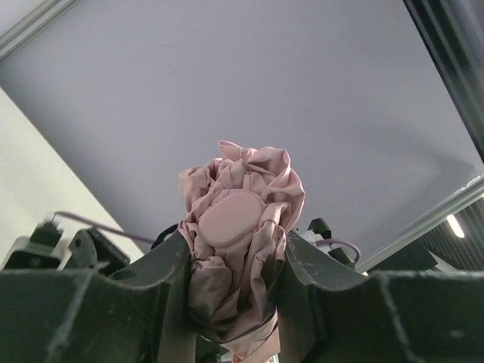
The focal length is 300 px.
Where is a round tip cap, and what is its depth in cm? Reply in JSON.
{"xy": [231, 219], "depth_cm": 10.7}
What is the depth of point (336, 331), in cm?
5.5
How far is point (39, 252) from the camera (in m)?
0.285
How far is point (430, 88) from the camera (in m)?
0.813
